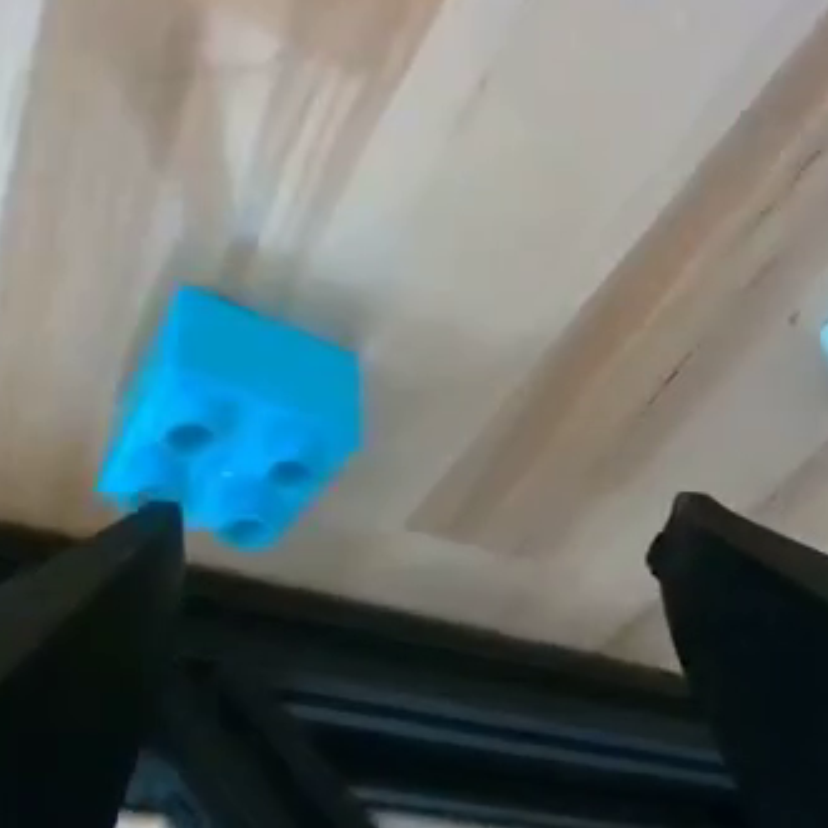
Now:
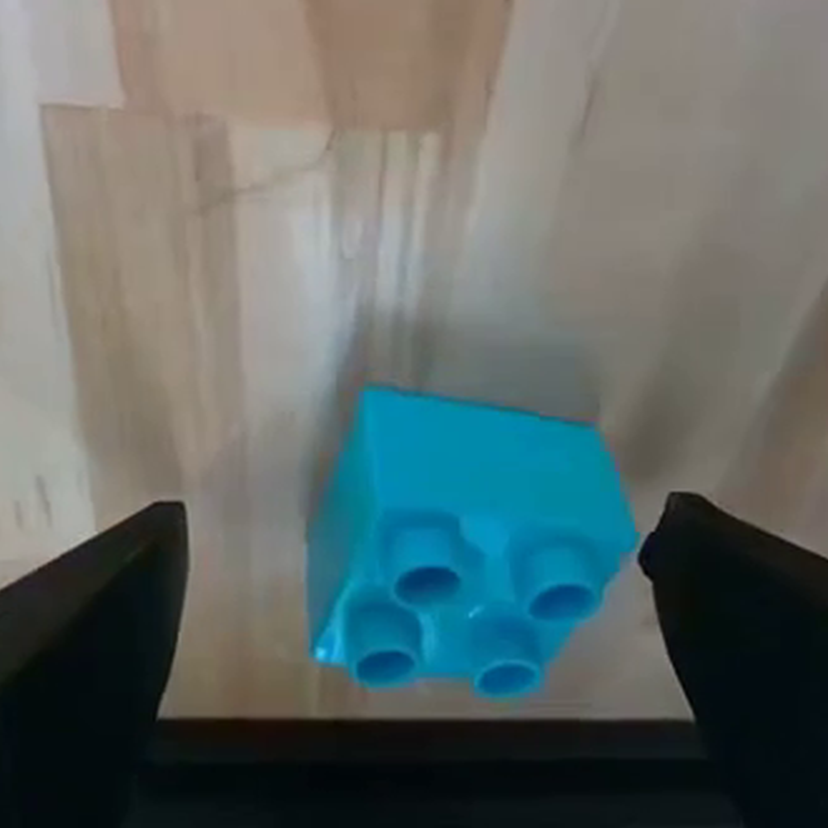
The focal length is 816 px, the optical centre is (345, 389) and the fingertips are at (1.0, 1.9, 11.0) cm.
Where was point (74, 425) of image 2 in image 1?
out of view
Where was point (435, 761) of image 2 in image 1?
[203, 601]
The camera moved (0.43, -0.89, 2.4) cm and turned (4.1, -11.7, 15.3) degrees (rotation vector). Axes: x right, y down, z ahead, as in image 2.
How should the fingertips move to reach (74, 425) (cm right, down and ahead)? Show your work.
Match in image 1: out of view, so can't triangulate
Depth ~ 10.3 cm
Right of the camera = (x - centre x) * depth / focal length = (74 - 345) * 10.3 / 816 = -3.4 cm
Down from the camera = (y - centre y) * depth / focal length = (425 - 389) * 10.3 / 816 = 0.5 cm
Offset = (right, down, depth) - fingertips = (-3.4, 0.5, 10.3) - (1.0, 1.9, 11.0) = (-4.4, -1.4, -0.7) cm
Between the fingers? maybe
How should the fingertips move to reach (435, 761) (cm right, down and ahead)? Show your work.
Match in image 1: (203, 601)
Lens distortion: small
Corrected for the turn = (203, 601) rotated by (-4.1, 11.7, -15.3) degrees = (437, 671)
Shift in y = 671 - 761 = -90 px
Pixels from centre = 671 - 389 = 282 px
Depth = (focal length * move down - pixels from centre * move ahead) / shift = (816 * (-0.89) - 282 * 2.4) / (-90) = (-726.24 - 676.8) / (-90) = -1403.04 / (-90) = 15.6 cm
Right of the camera = (x - centre x) * depth / focal length = (435 - 345) * 15.6 / 816 = 1.7 cm
Down from the camera = (y - centre y) * depth / focal length = (761 - 389) * 15.6 / 816 = 7.1 cm
Offset = (right, down, depth) - fingertips = (1.7, 7.1, 15.6) - (1.0, 1.9, 11.0) = (0.7, 5.2, 4.6) cm
Between the fingers? no
